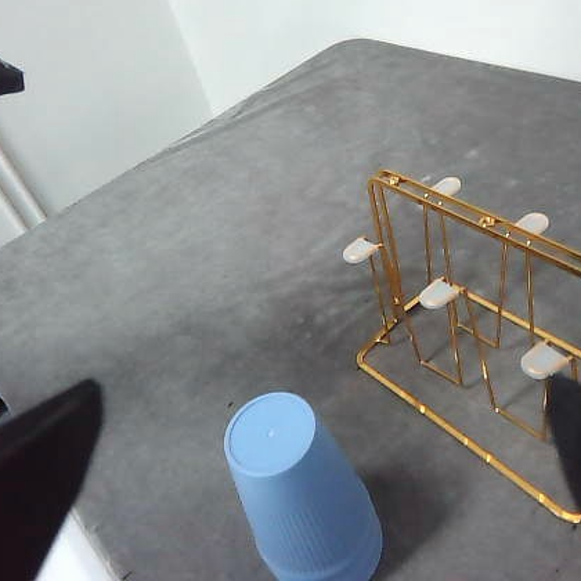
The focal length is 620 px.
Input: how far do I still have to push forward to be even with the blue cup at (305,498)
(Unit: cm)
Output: Approx. 18.5 cm.
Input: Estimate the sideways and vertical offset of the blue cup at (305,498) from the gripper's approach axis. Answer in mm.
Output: 12 mm to the left, 199 mm down.
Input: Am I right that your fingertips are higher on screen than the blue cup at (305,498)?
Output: Yes.
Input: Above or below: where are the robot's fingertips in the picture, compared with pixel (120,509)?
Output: Above.
